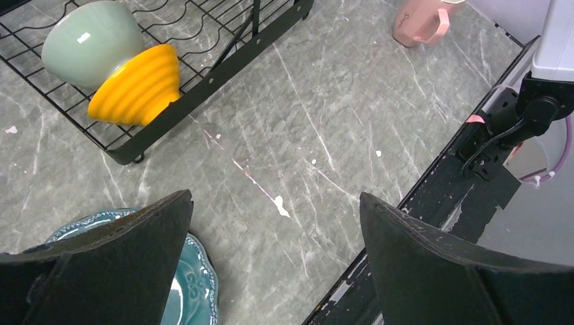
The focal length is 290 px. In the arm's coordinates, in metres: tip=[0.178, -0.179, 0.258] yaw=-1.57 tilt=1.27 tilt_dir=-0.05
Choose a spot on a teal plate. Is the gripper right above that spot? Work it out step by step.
Teal plate: at (192, 309)
Spot straight below the gripper: (247, 247)
Gap right in the image ≈ -0.055 m
Gap up in the image ≈ -0.070 m
Image right, in the arm's axes = (cos(yaw), sin(yaw)) = (cos(-1.57), sin(-1.57)) = (0.001, -1.000)
Image up, in the arm's axes = (-sin(yaw), cos(yaw)) = (1.000, 0.001)
Move = gap right × image right + gap up × image up = -0.055 × (0.001, -1.000) + (-0.070) × (1.000, 0.001) = (-0.070, 0.055) m
Target = tip + move = (0.178, -0.179) + (-0.070, 0.055) = (0.108, -0.124) m
Length of the move = √((-0.070)² + 0.055²) = 0.089 m
Lined up (within 0.02 m)? 0.089 ≥ 0.02, so no
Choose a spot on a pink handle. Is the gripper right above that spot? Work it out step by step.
Pink handle: at (443, 15)
Spot straight below the gripper: (247, 247)
Gap right in the image ≈ 0.268 m
Gap up in the image ≈ 0.335 m
Image right, in the arm's axes = (cos(yaw), sin(yaw)) = (cos(-1.57), sin(-1.57)) = (0.001, -1.000)
Image up, in the arm's axes = (-sin(yaw), cos(yaw)) = (1.000, 0.001)
Move = gap right × image right + gap up × image up = 0.268 × (0.001, -1.000) + 0.335 × (1.000, 0.001) = (0.335, -0.268) m
Target = tip + move = (0.178, -0.179) + (0.335, -0.268) = (0.513, -0.447) m
Length of the move = √(0.335² + (-0.268)²) = 0.429 m
Lined up (within 0.02 m)? 0.429 ≥ 0.02, so no
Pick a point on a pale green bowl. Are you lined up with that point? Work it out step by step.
Pale green bowl: at (94, 40)
Spot straight below the gripper: (247, 247)
Gap right in the image ≈ -0.182 m
Gap up in the image ≈ 0.195 m
Image right, in the arm's axes = (cos(yaw), sin(yaw)) = (cos(-1.57), sin(-1.57)) = (0.001, -1.000)
Image up, in the arm's axes = (-sin(yaw), cos(yaw)) = (1.000, 0.001)
Move = gap right × image right + gap up × image up = -0.182 × (0.001, -1.000) + 0.195 × (1.000, 0.001) = (0.195, 0.182) m
Target = tip + move = (0.178, -0.179) + (0.195, 0.182) = (0.373, 0.003) m
Length of the move = √(0.195² + 0.182²) = 0.267 m
Lined up (within 0.02 m)? 0.267 ≥ 0.02, so no
